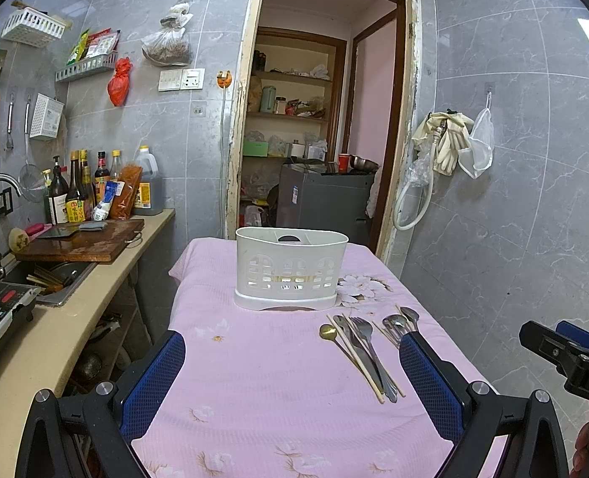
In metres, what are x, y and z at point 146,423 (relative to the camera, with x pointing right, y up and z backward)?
(-0.052, -0.063, -0.062)

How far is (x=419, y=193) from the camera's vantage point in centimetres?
107.4

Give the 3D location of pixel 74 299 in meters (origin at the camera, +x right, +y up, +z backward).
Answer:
(-0.413, -0.102, -0.344)

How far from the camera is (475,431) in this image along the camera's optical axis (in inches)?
1.66

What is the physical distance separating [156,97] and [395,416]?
1.098 m

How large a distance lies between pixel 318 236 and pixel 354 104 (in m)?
1.841

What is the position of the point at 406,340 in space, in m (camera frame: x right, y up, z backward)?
(0.049, -0.043, -0.099)

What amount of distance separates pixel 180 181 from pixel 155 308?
0.597 m

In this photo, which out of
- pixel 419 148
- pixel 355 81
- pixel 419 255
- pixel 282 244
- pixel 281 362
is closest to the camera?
pixel 281 362

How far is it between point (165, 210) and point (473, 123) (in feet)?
3.936

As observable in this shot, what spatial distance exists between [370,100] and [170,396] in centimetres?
194.2

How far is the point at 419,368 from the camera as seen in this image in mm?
84

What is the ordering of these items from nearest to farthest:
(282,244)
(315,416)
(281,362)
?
(315,416) → (281,362) → (282,244)

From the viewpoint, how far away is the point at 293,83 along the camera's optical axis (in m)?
2.042

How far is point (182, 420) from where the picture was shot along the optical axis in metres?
0.208

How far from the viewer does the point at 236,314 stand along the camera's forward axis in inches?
16.08

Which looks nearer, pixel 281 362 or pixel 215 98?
pixel 281 362

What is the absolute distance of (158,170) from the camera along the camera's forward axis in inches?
33.76

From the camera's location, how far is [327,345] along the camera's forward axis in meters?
0.360

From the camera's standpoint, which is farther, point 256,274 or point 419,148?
point 419,148

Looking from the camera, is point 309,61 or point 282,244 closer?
point 282,244

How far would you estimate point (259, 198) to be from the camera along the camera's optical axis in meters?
2.108

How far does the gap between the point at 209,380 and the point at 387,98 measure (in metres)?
1.696
